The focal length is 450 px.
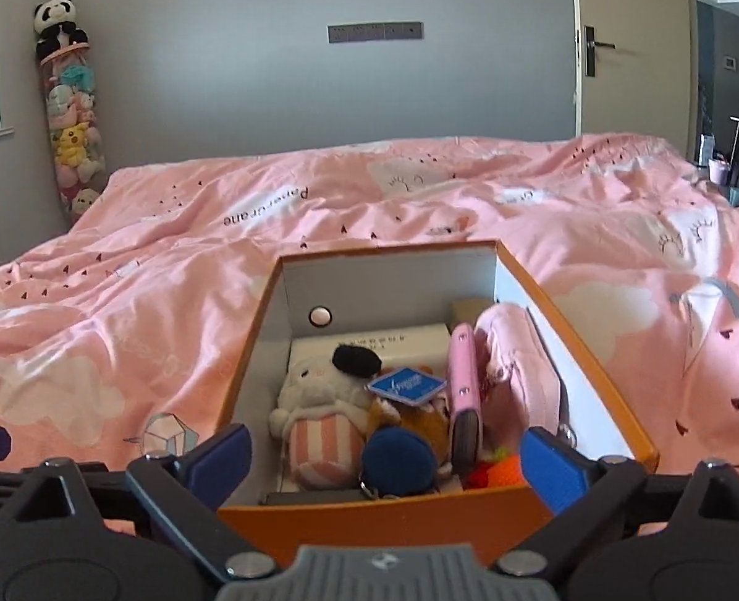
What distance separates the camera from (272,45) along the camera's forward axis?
1.92 meters

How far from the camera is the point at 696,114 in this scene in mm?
1987

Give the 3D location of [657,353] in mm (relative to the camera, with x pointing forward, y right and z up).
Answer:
(337, 245, -43)

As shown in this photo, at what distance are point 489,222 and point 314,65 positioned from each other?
1.61 m

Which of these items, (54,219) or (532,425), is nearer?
(532,425)

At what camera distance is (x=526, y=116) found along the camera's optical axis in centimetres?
205.4

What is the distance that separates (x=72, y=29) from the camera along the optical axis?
165.6cm

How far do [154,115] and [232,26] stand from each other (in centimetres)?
58.0

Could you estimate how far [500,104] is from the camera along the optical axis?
6.682ft

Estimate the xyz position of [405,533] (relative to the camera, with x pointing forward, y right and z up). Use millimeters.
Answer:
(183, 15, -101)

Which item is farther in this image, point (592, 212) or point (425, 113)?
point (425, 113)

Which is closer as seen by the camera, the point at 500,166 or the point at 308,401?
the point at 308,401

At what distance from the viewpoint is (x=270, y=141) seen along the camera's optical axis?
6.903 ft

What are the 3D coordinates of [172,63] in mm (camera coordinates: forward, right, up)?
(1905, -972, 1161)

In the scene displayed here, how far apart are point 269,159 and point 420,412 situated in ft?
2.75

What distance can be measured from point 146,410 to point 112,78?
7.331 ft

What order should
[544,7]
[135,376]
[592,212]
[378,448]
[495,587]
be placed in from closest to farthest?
[495,587] < [378,448] < [135,376] < [592,212] < [544,7]

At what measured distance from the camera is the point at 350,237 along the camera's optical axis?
2.508 feet

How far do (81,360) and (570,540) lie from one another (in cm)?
46.9

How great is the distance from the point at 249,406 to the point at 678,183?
1080 millimetres

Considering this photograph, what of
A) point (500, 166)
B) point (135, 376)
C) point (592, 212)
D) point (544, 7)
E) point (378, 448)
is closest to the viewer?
point (378, 448)

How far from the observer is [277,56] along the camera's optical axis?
76.38 inches

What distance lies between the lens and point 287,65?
1960 millimetres
